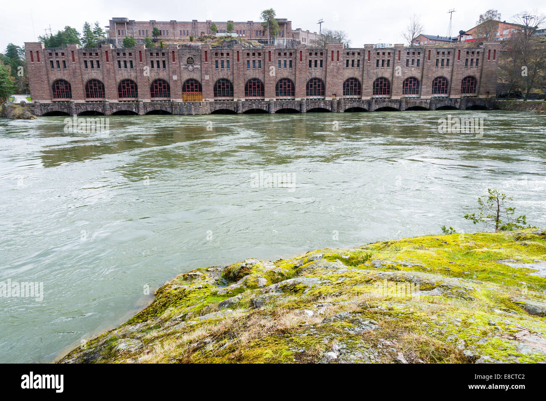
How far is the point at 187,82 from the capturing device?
61.8 metres

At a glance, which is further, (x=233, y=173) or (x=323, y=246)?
(x=233, y=173)

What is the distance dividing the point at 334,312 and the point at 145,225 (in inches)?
317

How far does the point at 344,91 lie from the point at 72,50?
47.1m

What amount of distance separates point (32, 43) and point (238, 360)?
72.0m

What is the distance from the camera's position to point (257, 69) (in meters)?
62.8

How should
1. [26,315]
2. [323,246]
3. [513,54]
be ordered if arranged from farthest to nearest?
[513,54] → [323,246] → [26,315]

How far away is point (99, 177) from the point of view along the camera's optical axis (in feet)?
51.3

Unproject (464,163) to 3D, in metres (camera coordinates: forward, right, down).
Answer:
(17.80, 9.66, -1.86)

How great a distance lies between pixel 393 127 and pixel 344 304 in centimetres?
3573

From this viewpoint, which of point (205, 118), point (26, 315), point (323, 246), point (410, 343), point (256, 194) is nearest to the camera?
point (410, 343)

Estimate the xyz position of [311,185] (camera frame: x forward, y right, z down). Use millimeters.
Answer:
(14242, 1570, -620)

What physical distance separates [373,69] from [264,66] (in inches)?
775

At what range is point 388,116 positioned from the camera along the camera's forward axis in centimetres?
5047

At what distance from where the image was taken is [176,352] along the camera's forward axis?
10.6ft

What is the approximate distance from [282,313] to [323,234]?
6.07m

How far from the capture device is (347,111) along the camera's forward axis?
63.8 metres

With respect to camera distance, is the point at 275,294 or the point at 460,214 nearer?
the point at 275,294

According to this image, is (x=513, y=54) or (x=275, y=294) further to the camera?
(x=513, y=54)

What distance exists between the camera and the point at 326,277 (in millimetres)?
5082

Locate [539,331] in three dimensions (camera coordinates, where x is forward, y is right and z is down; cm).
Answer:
(260, 196, 96)

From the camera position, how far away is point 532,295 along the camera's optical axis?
150 inches

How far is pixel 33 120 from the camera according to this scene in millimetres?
47906
